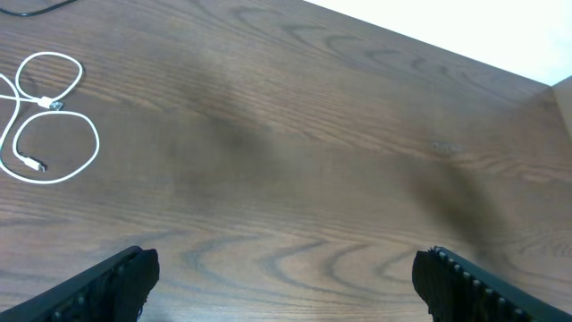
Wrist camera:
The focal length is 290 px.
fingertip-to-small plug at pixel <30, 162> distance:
427 millimetres.
